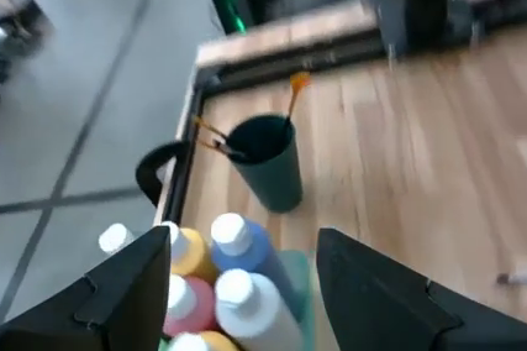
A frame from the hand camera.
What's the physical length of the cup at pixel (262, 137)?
Approx. 11.8 centimeters.
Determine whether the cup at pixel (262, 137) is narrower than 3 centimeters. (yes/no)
No.
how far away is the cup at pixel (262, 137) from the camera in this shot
Approx. 48.7 centimeters.
